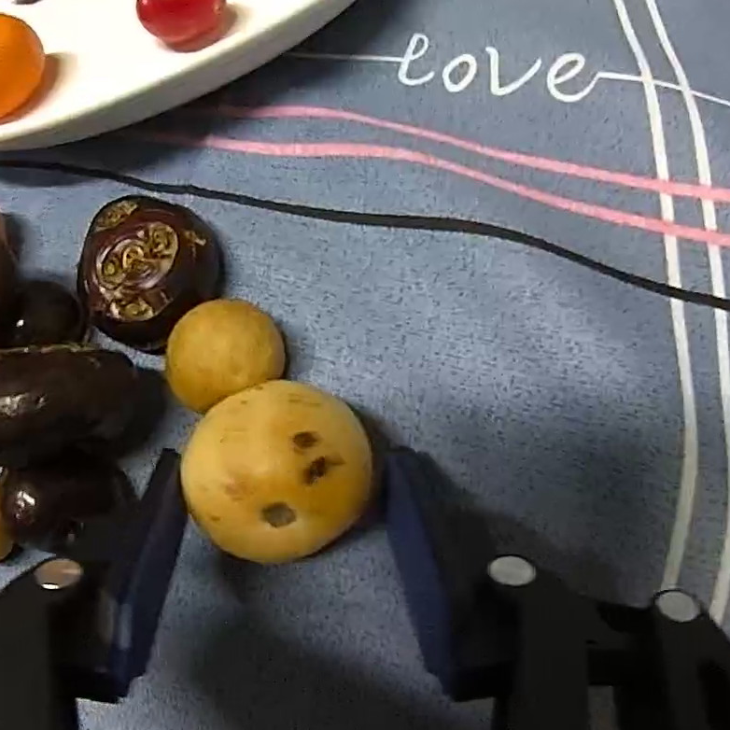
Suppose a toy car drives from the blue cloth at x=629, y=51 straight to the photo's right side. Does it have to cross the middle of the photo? no
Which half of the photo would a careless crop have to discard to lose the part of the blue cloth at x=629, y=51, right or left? right
